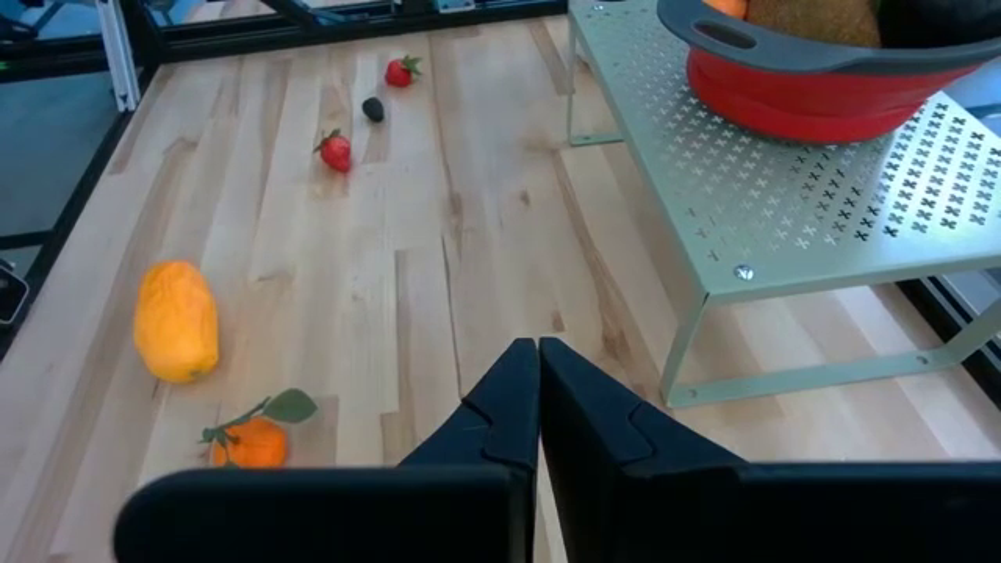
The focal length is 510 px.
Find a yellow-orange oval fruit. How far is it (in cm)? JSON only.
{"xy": [175, 335], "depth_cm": 36.4}
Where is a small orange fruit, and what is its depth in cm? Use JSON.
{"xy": [258, 448], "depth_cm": 32.3}
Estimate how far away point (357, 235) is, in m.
0.47
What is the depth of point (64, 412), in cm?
37.3
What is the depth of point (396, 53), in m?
0.68
